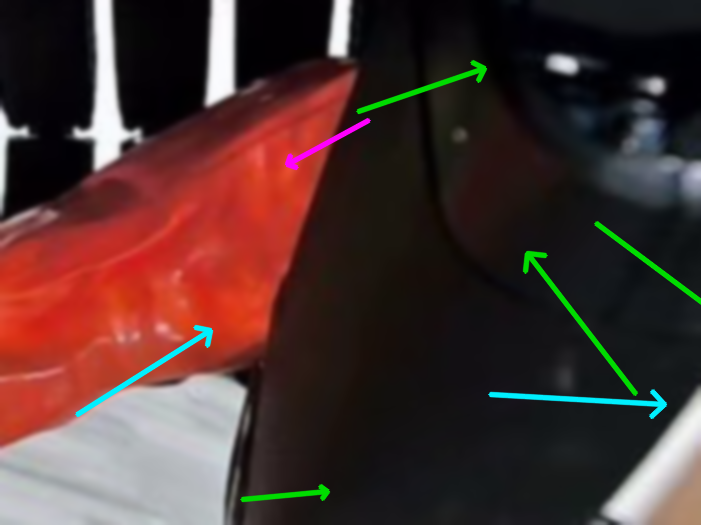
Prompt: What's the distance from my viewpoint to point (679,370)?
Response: 2.5 in

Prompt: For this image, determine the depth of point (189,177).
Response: 4.2 in

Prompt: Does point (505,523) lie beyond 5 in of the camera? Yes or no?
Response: no

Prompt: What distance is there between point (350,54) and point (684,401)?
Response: 3.1 in

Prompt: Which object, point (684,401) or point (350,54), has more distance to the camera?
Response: point (350,54)

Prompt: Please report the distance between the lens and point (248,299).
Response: 4.3 in

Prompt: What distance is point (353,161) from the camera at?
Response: 2.6 in

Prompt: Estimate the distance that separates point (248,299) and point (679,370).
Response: 2.4 in

